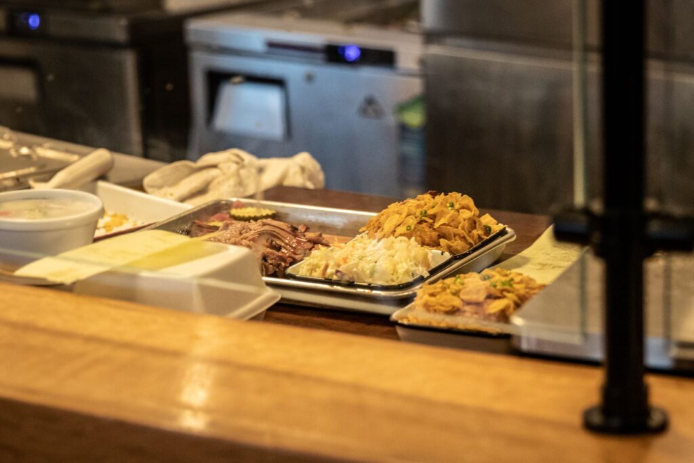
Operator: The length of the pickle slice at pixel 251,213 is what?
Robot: 0.05 metres
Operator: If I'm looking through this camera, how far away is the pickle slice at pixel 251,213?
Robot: 1.46 metres
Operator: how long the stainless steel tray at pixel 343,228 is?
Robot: 0.30 metres
